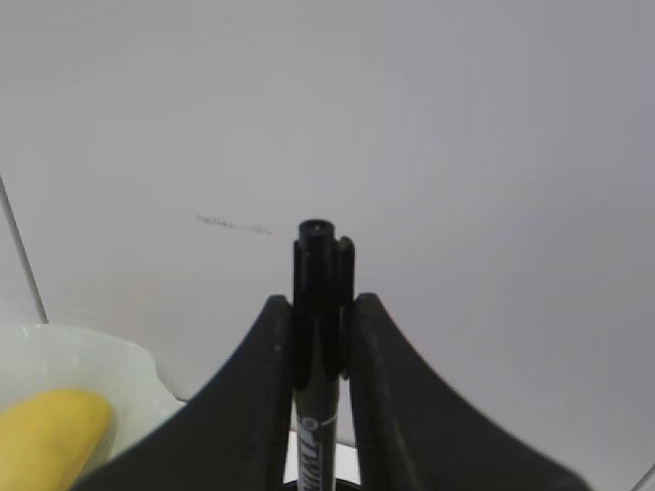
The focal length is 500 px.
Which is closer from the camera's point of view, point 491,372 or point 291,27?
point 291,27

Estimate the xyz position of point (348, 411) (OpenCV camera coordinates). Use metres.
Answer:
(0.013, 0.124, 0.336)

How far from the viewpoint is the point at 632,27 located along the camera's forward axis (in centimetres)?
17.9

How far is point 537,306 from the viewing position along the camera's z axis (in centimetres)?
25.4

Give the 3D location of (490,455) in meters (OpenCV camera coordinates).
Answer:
(0.019, 0.028, 0.061)

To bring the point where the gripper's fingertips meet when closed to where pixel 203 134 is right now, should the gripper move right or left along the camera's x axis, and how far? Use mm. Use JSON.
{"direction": "left", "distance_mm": 60}

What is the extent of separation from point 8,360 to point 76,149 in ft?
0.567

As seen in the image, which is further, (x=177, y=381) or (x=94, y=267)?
(x=177, y=381)

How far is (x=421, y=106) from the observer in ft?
0.693

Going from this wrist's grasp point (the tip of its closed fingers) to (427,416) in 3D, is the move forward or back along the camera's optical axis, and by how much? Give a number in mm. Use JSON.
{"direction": "back", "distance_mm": 50}

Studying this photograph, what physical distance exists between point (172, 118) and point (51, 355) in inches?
8.26

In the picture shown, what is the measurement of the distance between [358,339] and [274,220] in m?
0.166

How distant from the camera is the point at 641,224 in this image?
0.218 metres

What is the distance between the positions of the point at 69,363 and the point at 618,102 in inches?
13.97

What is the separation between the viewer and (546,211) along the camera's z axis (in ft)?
0.736

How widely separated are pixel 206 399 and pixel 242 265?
0.210 metres

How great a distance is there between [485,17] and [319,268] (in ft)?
0.440

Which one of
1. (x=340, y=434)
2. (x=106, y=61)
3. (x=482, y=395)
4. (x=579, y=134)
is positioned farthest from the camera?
(x=340, y=434)

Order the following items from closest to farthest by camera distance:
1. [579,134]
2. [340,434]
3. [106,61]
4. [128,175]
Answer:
[579,134] → [106,61] → [128,175] → [340,434]

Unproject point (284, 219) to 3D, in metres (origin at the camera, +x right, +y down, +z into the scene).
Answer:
(-0.024, -0.004, 0.259)

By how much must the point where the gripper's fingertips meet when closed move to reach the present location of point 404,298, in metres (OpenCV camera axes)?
(0.042, 0.013, 0.149)

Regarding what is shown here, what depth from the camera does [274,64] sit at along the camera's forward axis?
0.705 feet

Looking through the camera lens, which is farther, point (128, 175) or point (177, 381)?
point (177, 381)

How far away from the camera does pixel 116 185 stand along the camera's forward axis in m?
0.273

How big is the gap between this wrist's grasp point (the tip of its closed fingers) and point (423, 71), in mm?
127

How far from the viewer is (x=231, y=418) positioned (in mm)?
71

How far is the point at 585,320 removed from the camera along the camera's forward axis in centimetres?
25.2
